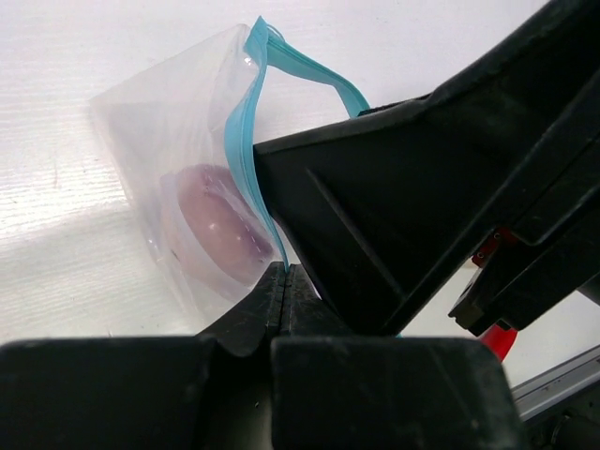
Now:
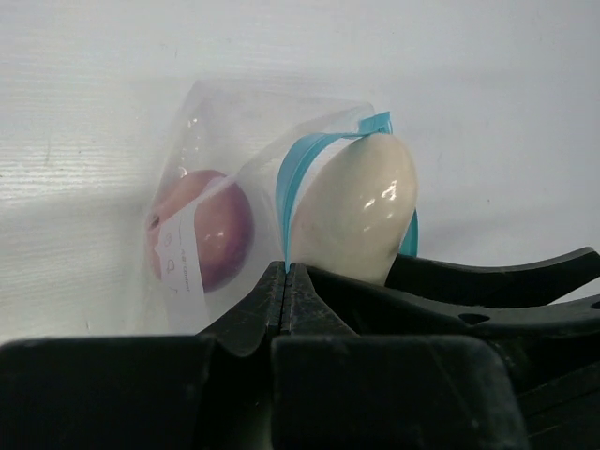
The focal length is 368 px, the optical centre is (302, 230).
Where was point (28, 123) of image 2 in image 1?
[35, 149]
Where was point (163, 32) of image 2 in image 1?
[150, 47]
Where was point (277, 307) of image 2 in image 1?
on the gripper
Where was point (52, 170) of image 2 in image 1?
[62, 191]
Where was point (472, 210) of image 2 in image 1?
hidden
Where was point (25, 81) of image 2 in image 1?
[28, 110]
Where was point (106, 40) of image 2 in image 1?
[98, 62]
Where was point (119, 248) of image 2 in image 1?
[131, 259]
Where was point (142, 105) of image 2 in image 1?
[138, 120]
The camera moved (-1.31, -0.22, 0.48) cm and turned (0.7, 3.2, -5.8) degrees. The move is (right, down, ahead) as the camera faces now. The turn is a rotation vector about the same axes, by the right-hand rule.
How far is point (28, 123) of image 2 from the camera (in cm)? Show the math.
Same point in image 1: (35, 149)
Lens distortion: small
Corrected for the turn = (35, 149) rotated by (-0.7, -3.2, 5.8) degrees = (13, 122)
Disparity in x = 13 - 28 = -15 px
Pixels from centre = 13 - 302 = -289 px
Depth = (focal length · move right - pixels from centre · move ahead) / disparity = (368 · (-1.31) - (-289) · 0.48) / (-15) = (-482.08 - (-138.72)) / (-15) = -343.36 / (-15) = 22.9 cm
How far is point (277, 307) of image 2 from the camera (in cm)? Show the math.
Same point in image 1: it moves with the camera, so can't triangulate
Estimated depth ≈ 9.7 cm
